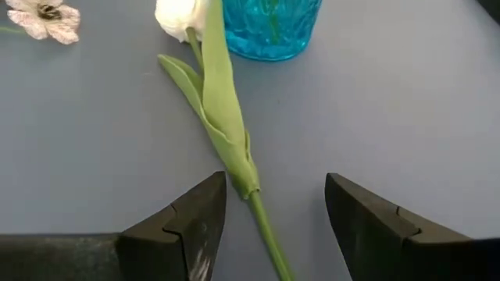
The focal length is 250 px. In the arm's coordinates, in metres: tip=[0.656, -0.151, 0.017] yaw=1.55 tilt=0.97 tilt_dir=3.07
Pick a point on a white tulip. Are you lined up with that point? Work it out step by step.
White tulip: pixel (220, 109)
Spot straight below the gripper: (277, 184)
Error right in the image ≈ -0.027 m
Error up in the image ≈ 0.026 m
Image right, in the arm's axes = (cos(yaw), sin(yaw)) = (cos(1.55), sin(1.55)) = (0.021, 1.000)
Image up, in the arm's axes = (-sin(yaw), cos(yaw)) = (-1.000, 0.021)
Move = error right · image right + error up · image up = -0.027 · (0.021, 1.000) + 0.026 · (-1.000, 0.021) = (-0.027, -0.026) m
Target = tip + move = (0.656, -0.151) + (-0.027, -0.026) = (0.629, -0.177) m
Distance to move = √((-0.027)² + (-0.026)²) = 0.037 m
Lined up (within 0.02 m)? 0.037 ≥ 0.02, so no
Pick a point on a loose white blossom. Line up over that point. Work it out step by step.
Loose white blossom: pixel (47, 19)
Spot straight below the gripper: (277, 184)
Error right in the image ≈ -0.127 m
Error up in the image ≈ 0.087 m
Image right, in the arm's axes = (cos(yaw), sin(yaw)) = (cos(1.55), sin(1.55)) = (0.021, 1.000)
Image up, in the arm's axes = (-sin(yaw), cos(yaw)) = (-1.000, 0.021)
Move = error right · image right + error up · image up = -0.127 · (0.021, 1.000) + 0.087 · (-1.000, 0.021) = (-0.090, -0.125) m
Target = tip + move = (0.656, -0.151) + (-0.090, -0.125) = (0.566, -0.276) m
Distance to move = √((-0.090)² + (-0.125)²) = 0.154 m
Already lined up (within 0.02 m)? 0.154 ≥ 0.02, so no
